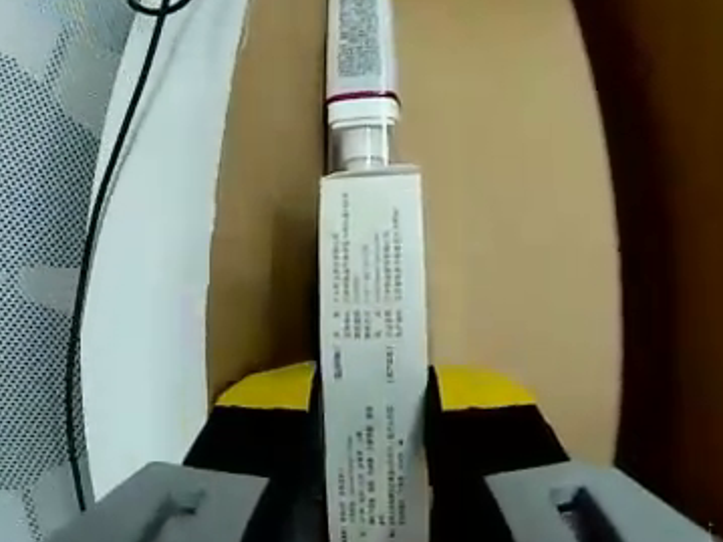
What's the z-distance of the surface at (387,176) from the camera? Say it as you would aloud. eleven centimetres
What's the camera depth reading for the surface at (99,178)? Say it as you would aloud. twenty centimetres
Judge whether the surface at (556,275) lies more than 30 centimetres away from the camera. nope
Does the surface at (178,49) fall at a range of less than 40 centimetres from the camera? yep
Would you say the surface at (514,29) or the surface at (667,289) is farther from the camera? the surface at (514,29)
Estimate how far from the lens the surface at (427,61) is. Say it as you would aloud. seventeen centimetres
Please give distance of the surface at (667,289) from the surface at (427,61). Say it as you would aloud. fourteen centimetres
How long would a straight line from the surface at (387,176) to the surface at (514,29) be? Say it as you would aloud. twelve centimetres
